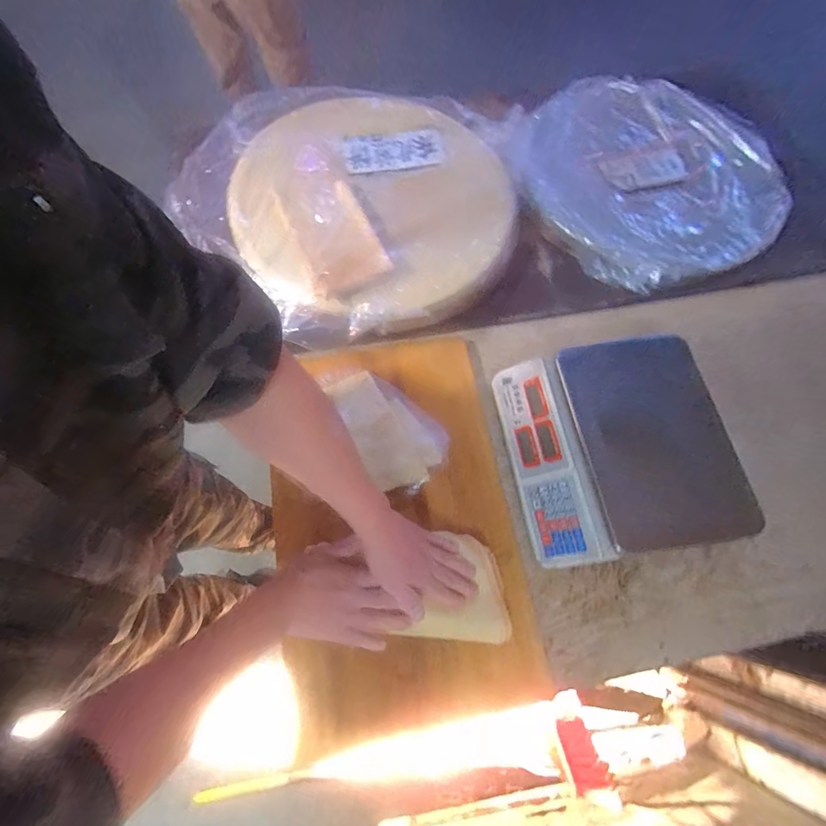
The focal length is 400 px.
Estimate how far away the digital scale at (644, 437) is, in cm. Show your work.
Edge pixels: (514, 482), (726, 428)
Actual size ≈ 33.7 cm
Apparent size = sqrt((726 - 514)^2 + (482 - 428)^2) = 219 px
Distance = focal length * actual size / apparent size = 400 * 33.7 / 219 = 61.6 cm
